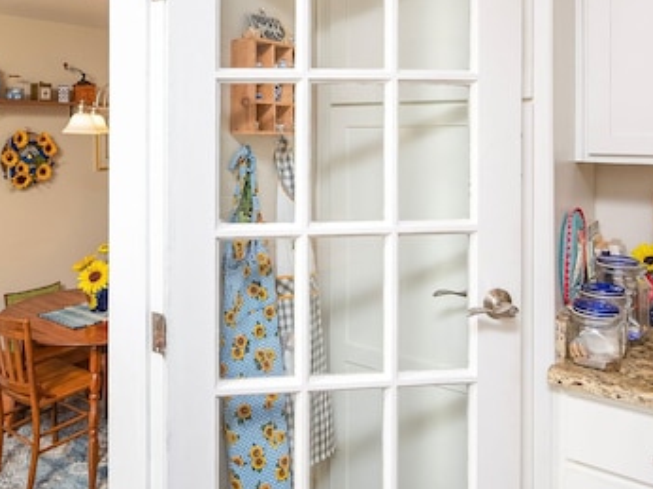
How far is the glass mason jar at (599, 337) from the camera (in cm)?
140.1
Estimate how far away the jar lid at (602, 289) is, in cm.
144.9
